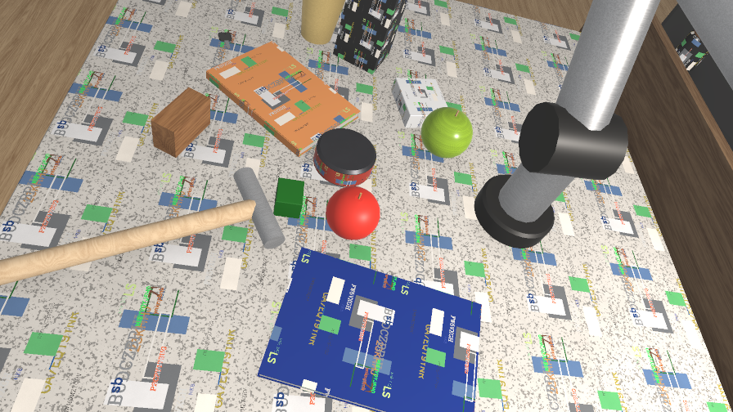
Operator: How far is the box near (416, 99) from where the picture was taken (mm)?
Robot: Approximately 817 mm.
Operator: Looking at this photo, is the hammer near (153, 234) or the book near (282, 96) farther from where the picture was taken?
Robot: Farther: the book
Operator: What's the 3D distance the block near (181, 122) to the hammer near (153, 234) (mm)?
Robot: It comes to 154 mm.
Operator: The block near (181, 122) or the spot at (471, 130), which one's closer?
Robot: The block near (181, 122), it seems.
Operator: Of the spot at (291, 293) and the spot at (519, 210), which one is farther from the camera?
Robot: The spot at (519, 210) is farther.
Operator: Estimate how far from the lens the spot at (236, 308) is. In mm, please.
Robot: It's roughly 570 mm from the lens.
Operator: Depth estimate for the spot at (254, 176), please. In mm, please.
Robot: Around 652 mm.
